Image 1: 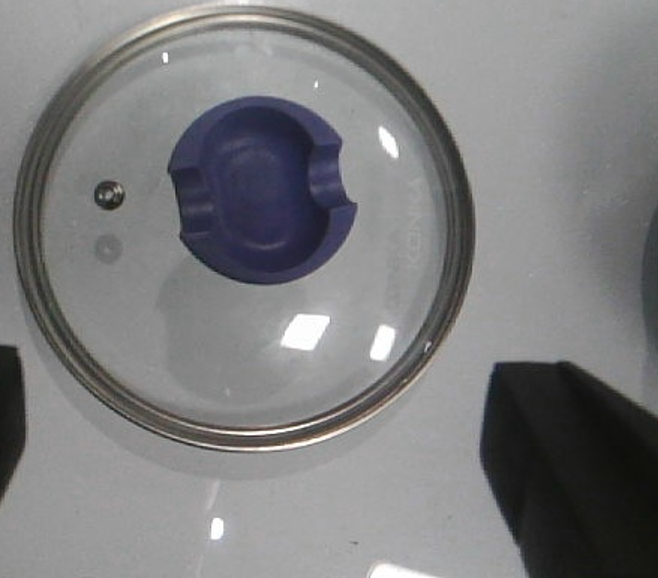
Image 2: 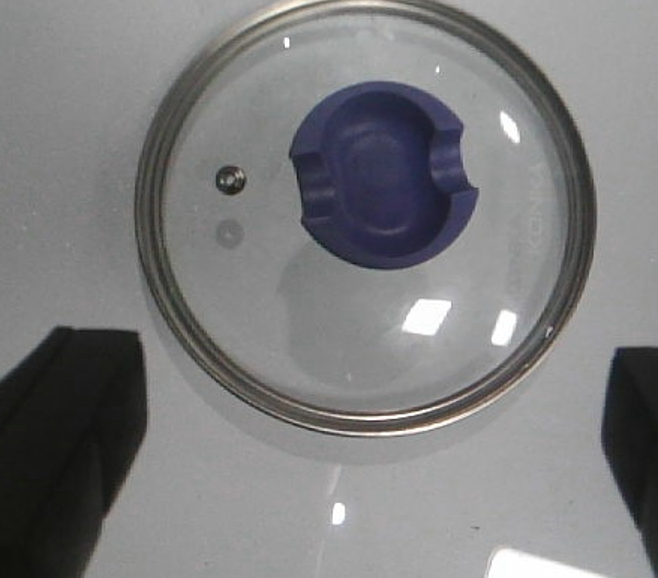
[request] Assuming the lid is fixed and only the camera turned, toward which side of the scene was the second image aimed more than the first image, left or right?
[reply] left
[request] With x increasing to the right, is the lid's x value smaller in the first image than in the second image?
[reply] yes
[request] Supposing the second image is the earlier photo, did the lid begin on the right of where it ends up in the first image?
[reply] yes
